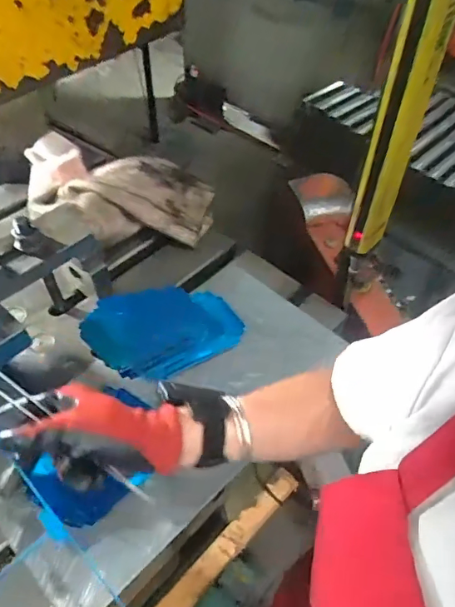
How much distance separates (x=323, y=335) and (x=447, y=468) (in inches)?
18.21

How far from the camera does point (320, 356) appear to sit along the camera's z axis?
2.243ft

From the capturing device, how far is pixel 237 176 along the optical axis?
1.578 meters

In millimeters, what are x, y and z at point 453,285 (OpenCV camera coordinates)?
(602, -48, 1280)

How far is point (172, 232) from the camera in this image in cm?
81.8

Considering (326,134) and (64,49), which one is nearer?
(64,49)

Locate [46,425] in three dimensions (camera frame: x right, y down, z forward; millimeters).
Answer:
(-142, 97, 376)

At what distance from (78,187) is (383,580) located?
72.4 centimetres

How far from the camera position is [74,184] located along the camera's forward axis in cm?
80.4

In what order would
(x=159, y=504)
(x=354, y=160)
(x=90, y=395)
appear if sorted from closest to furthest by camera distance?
(x=90, y=395) < (x=159, y=504) < (x=354, y=160)

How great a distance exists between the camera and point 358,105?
4.229ft

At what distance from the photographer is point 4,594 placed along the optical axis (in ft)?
1.678

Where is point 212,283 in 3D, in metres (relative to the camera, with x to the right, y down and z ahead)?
(-0.023, -0.030, 0.749)

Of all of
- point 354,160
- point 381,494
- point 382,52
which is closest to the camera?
point 381,494

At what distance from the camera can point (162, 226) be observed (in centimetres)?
81.2

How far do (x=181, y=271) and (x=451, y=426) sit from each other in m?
0.634

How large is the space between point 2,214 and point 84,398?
0.575m

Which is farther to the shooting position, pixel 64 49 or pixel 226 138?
pixel 226 138

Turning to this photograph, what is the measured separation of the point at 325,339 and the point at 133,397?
287mm

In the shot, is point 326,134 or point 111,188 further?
point 326,134

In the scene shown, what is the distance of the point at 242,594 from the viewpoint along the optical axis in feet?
3.717

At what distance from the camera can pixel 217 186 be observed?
1.625m

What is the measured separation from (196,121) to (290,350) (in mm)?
2131
